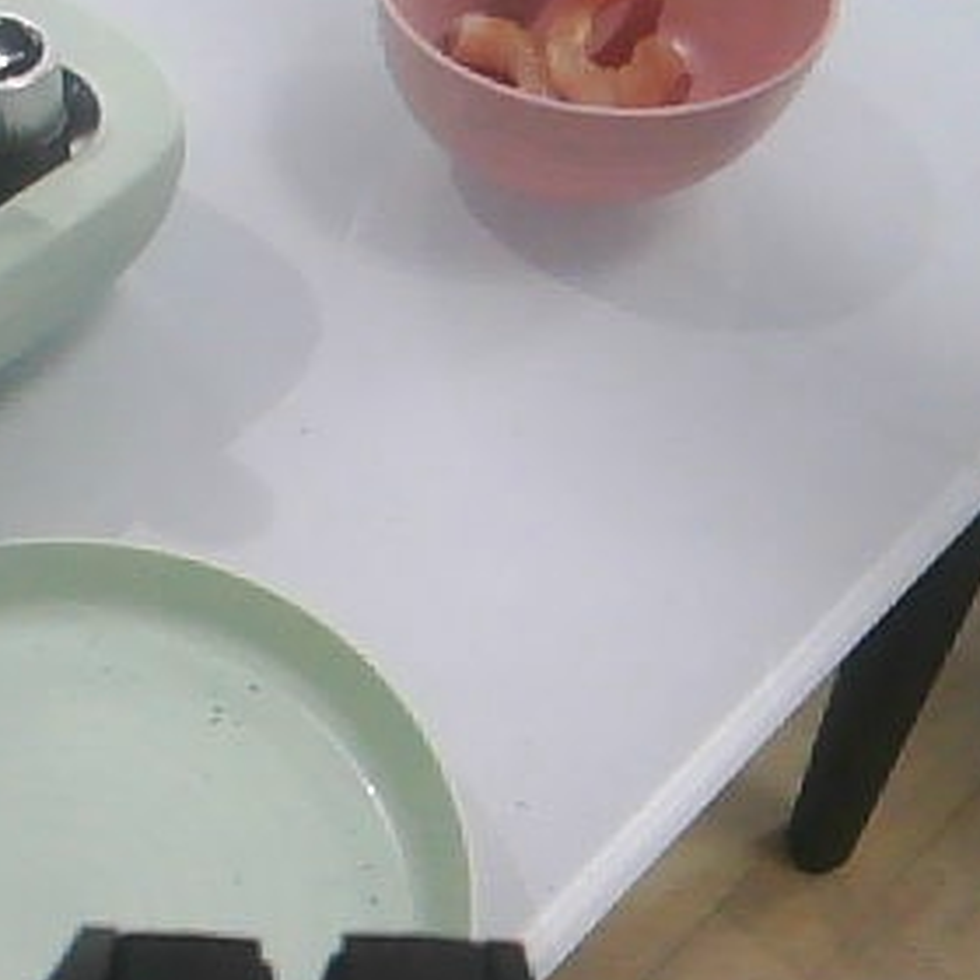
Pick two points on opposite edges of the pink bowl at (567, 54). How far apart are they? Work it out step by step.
Actual size ≈ 12.3 cm
Edges: (386, 54), (817, 54)
Size in the image = 817 - 386 = 431 px
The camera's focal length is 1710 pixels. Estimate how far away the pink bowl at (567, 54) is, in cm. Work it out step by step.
Depth = focal length × actual size / size in the image = 1710 × 12.3 / 431 = 48.8 cm
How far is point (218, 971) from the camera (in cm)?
10.9
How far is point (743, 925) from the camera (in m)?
1.315
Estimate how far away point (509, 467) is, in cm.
46.3
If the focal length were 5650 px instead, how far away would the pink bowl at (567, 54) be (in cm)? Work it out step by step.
Depth = focal length × actual size / size in the image = 5650 × 12.3 / 431 = 161.2 cm
